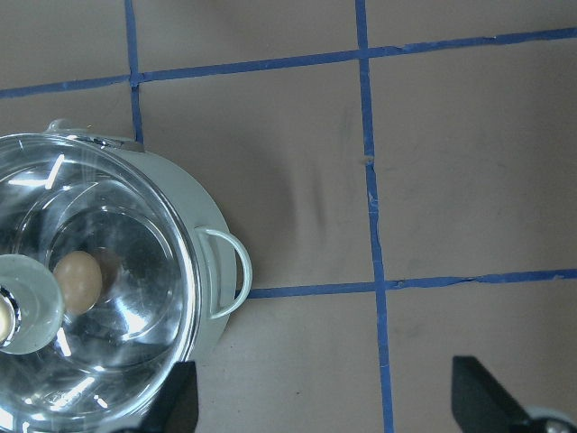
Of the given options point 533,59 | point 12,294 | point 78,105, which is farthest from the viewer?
point 78,105

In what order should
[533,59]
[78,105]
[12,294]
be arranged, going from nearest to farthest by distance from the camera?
[12,294] < [533,59] < [78,105]

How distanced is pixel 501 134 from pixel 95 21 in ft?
1.435

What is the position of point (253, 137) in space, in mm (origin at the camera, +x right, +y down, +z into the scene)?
(-38, -82, 436)

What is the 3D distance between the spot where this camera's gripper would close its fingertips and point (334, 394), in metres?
0.311

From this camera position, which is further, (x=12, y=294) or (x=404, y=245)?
(x=404, y=245)

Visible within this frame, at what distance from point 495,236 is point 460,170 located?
7.5 cm

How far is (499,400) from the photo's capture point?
0.115 metres

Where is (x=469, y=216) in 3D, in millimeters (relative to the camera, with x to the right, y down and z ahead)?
(179, 0, 421)

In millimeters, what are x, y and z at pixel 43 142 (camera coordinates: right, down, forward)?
(-195, -59, 330)

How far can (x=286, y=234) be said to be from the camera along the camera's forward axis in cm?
43.8

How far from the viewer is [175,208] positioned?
314mm

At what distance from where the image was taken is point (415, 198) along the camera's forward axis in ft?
1.394

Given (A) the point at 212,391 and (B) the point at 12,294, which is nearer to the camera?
(B) the point at 12,294

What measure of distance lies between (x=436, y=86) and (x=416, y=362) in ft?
0.921

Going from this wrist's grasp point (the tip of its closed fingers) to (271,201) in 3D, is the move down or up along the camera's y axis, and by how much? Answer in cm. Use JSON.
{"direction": "up", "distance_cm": 7.3}

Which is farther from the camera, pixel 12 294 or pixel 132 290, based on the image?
pixel 132 290

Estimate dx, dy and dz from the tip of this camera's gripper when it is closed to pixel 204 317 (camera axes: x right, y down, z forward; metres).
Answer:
(-0.078, 0.019, 0.161)

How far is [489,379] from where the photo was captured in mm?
127

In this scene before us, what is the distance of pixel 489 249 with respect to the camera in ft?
1.378

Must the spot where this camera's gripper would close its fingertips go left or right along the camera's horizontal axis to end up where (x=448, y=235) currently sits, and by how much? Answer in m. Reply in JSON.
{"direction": "right", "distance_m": 0.148}

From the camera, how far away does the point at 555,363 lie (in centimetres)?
41.9

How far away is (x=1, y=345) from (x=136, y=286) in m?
0.156

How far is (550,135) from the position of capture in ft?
1.347

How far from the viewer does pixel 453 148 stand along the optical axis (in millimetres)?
419

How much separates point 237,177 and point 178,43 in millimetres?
153

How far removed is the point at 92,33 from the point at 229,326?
0.345m
